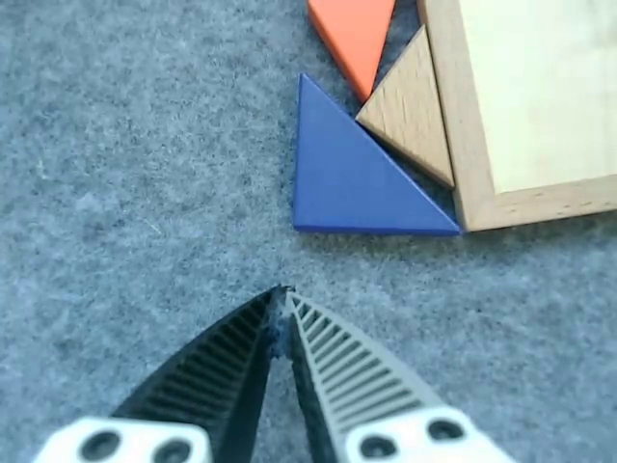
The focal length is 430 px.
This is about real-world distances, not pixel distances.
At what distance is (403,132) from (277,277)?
55 millimetres

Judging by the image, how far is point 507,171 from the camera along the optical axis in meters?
0.12

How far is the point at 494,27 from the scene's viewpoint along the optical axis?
123 millimetres

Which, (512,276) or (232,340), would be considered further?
(512,276)

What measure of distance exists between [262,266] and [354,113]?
0.05 meters

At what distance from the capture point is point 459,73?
0.12 metres

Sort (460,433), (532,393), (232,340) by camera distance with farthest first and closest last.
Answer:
(532,393), (232,340), (460,433)

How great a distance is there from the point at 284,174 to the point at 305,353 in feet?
0.19

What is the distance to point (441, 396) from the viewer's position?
12.5cm

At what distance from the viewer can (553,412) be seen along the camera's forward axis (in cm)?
12.2

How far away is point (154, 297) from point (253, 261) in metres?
0.03

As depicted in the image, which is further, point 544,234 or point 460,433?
point 544,234

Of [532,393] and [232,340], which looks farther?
[532,393]

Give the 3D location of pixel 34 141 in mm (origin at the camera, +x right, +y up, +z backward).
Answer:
(-88, 28, -140)

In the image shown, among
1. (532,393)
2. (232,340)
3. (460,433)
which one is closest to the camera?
(460,433)

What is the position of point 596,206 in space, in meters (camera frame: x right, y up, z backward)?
(0.076, 0.006, -0.115)

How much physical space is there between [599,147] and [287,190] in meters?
0.09

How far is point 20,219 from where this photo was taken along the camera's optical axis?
13.9 cm

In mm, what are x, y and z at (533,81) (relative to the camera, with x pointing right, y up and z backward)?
(63, 41, -122)

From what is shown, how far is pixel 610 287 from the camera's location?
4.81 inches

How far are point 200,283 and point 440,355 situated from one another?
74mm

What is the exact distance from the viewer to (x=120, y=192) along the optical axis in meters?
0.14

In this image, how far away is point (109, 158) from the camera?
13.7cm
